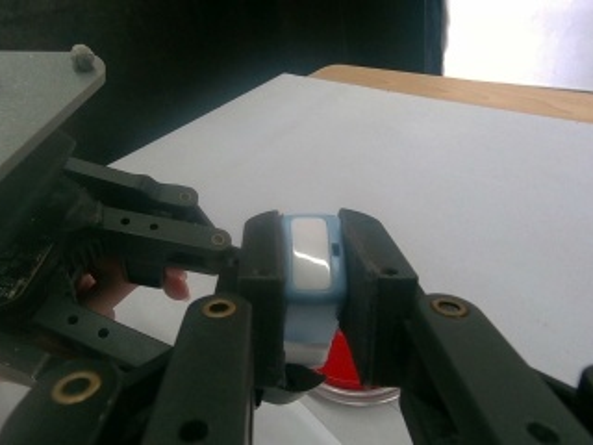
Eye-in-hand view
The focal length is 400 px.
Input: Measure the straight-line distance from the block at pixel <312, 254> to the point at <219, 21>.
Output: roughly 130.2cm
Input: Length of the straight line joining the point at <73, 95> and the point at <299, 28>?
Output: Looks like 143.1cm.
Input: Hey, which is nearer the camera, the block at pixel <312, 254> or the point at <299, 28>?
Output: That's the block at pixel <312, 254>.
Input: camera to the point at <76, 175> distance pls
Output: I'd say 13.7cm.
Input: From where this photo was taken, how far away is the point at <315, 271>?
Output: 9.0cm, roughly.
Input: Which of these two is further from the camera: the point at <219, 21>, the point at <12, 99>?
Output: It's the point at <219, 21>.
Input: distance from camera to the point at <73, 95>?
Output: 9.4cm from the camera.
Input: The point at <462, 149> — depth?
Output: Depth: 35.9cm.
